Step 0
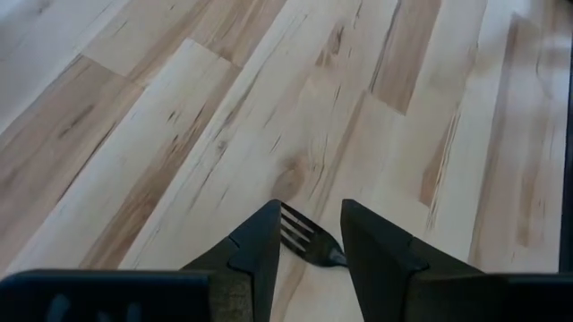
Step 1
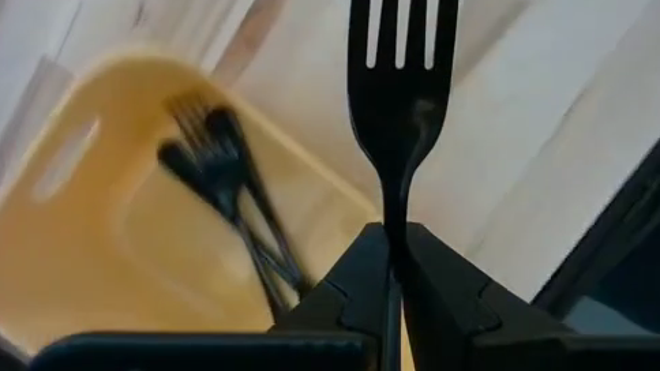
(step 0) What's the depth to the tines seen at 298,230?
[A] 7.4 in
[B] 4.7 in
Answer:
[A]
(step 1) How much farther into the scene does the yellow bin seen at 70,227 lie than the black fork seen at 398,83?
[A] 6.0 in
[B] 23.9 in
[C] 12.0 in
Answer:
[A]
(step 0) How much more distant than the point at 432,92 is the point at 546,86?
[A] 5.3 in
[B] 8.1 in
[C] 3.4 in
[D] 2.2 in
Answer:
[D]
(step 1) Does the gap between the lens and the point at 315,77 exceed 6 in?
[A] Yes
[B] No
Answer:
[A]
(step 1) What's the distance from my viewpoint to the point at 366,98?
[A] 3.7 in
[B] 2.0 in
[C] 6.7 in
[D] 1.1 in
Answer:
[A]
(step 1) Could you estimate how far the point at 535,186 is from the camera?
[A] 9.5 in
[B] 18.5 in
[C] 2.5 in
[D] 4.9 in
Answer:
[A]
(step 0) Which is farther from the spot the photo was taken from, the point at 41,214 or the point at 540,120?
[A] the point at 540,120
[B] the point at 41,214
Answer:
[A]
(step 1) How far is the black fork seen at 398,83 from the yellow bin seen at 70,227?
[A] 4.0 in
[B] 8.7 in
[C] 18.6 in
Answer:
[B]
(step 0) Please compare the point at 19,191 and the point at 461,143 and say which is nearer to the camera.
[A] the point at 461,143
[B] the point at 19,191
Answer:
[B]
